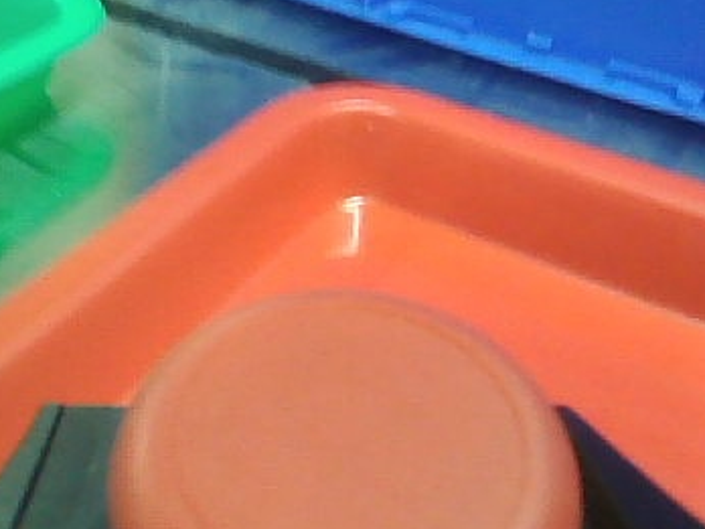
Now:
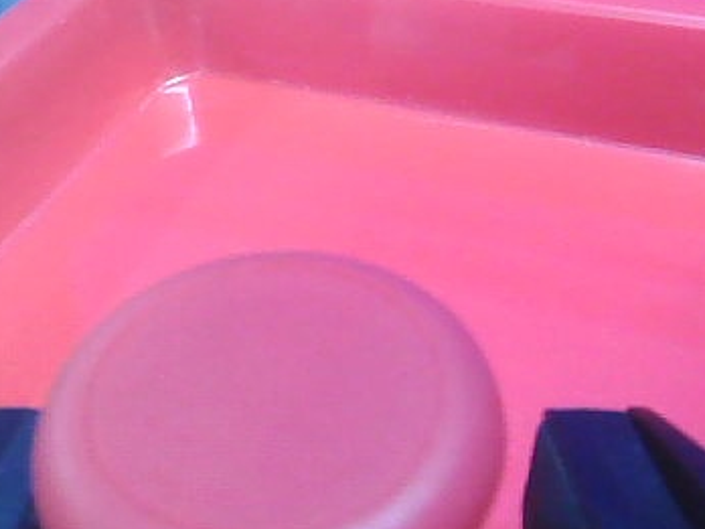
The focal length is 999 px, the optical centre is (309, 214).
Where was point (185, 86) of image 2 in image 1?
[358, 209]
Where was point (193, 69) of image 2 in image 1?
[368, 197]
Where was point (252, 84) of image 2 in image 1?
[414, 218]
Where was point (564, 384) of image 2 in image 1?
hidden
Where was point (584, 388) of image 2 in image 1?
hidden
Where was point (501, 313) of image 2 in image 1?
hidden
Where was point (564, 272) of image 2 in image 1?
[669, 433]
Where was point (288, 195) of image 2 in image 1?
hidden
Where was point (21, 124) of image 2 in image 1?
[236, 226]
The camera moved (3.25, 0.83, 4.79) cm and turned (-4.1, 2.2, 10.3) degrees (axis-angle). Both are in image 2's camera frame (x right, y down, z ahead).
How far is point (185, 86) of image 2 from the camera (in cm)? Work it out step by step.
Match in image 1: (358, 209)
Lens distortion: small
Without the rotation = (358, 209) rotated by (4.1, -2.2, -10.3) degrees = (312, 133)
Shift in x = 312 - 185 = 127 px
Pixels from centre = 312 - 309 = 3 px
Depth = (focal length * move right - pixels from centre * move ahead) / shift = (999 * 3.25 - 3 * 4.79) / 127 = (3246.75 - 14.37) / 127 = 3232.38 / 127 = 25.5 cm
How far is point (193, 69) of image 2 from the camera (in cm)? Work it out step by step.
Match in image 1: (368, 197)
Lens distortion: small
Without the rotation = (368, 197) rotated by (4.1, -2.2, -10.3) degrees = (320, 119)
Shift in x = 320 - 193 = 127 px
Pixels from centre = 320 - 309 = 11 px
Depth = (focal length * move right - pixels from centre * move ahead) / shift = (999 * 3.25 - 11 * 4.79) / 127 = (3246.75 - 52.69) / 127 = 3194.06 / 127 = 25.2 cm
